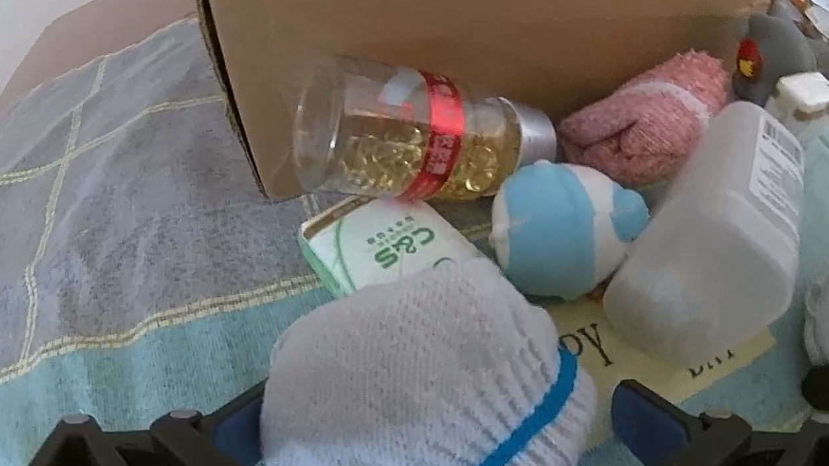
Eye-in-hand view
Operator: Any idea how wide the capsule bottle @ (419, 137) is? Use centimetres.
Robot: Approximately 4.2 cm
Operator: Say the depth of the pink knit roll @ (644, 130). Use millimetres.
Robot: Approximately 163 mm
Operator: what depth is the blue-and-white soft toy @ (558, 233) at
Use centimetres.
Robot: Approximately 14.3 cm
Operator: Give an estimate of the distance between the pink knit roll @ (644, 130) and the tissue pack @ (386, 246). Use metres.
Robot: Approximately 0.100 m
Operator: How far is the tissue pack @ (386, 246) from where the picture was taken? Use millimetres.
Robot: Approximately 162 mm
